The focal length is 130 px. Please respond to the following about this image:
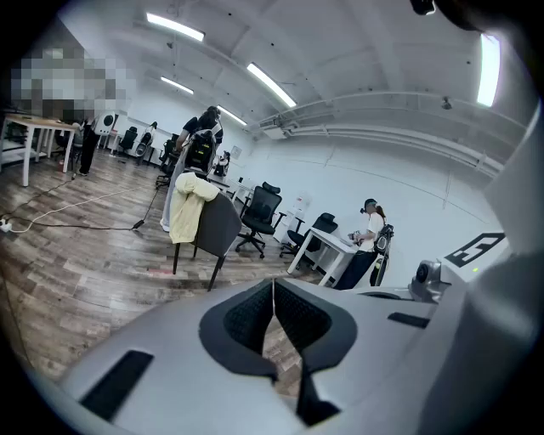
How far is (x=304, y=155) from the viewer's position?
3.27 metres

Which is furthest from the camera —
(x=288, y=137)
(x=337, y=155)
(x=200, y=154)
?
(x=288, y=137)

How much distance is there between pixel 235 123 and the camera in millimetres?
4630

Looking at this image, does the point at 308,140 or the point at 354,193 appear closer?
the point at 354,193

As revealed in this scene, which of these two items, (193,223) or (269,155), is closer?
(193,223)

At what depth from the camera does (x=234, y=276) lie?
1.20 metres

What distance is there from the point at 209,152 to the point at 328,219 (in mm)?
2105

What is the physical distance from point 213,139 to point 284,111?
2.62m

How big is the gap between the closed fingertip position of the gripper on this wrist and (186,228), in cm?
62.6

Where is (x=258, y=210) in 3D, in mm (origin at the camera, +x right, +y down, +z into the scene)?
(-233, -122, 2114)

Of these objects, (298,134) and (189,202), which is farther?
(298,134)

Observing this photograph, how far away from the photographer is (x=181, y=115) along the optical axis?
325.5cm

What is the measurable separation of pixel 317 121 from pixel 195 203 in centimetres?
374.1

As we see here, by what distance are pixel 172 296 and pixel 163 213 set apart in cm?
102.2

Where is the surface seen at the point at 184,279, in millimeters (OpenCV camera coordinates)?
(-706, 490, 846)

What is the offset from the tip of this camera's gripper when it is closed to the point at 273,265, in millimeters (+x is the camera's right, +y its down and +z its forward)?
(-3, 624, 1639)

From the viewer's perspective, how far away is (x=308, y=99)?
7.600ft

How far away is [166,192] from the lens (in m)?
2.26

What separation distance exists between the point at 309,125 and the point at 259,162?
2.39m

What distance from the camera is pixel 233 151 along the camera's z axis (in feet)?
16.88

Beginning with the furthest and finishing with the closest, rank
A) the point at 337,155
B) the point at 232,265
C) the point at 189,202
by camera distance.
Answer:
1. the point at 337,155
2. the point at 232,265
3. the point at 189,202

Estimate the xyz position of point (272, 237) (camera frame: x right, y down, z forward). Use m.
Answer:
(-0.011, 0.456, 2.915)

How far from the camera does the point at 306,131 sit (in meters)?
2.85

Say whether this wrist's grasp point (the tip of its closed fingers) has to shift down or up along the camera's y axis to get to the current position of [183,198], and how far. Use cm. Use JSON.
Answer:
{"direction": "up", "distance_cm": 14.6}

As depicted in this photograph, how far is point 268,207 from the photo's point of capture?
216.0 centimetres

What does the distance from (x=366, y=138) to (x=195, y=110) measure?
5412mm

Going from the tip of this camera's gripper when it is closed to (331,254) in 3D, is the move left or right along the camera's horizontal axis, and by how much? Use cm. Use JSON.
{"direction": "right", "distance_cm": 105.6}
